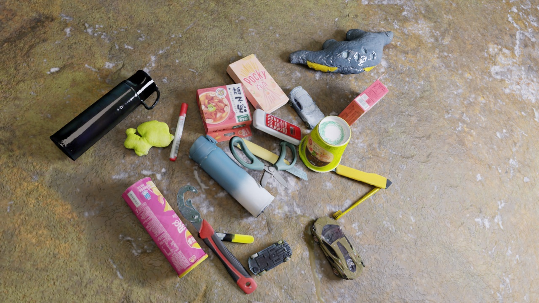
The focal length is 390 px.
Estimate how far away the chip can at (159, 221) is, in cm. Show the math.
Opposite edges: (132, 184), (194, 267)
Physical size parallel to the image plane ≈ 21.6 cm
Size in the image = √((194 - 132)² + (267 - 184)²) = 104 px
Distance = focal length · physical size / size in the image = 390 · 21.6 / 104 = 81.0 cm
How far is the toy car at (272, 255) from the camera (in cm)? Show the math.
Opposite edges: (249, 269), (290, 247)
Physical size parallel to the image plane ≈ 10.3 cm
Size in the image = √((290 - 249)² + (269 - 247)²) = 47 px
Distance = focal length · physical size / size in the image = 390 · 10.3 / 47 = 85.5 cm
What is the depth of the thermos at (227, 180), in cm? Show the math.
Opposite edges: (194, 141), (266, 207)
Physical size parallel to the image plane ≈ 22.1 cm
Size in the image = √((266 - 194)² + (207 - 141)²) = 98 px
Distance = focal length · physical size / size in the image = 390 · 22.1 / 98 = 87.9 cm
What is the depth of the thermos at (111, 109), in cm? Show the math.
Opposite edges: (58, 147), (154, 82)
Physical size parallel to the image plane ≈ 25.6 cm
Size in the image = √((154 - 58)² + (147 - 82)²) = 116 px
Distance = focal length · physical size / size in the image = 390 · 25.6 / 116 = 86.1 cm
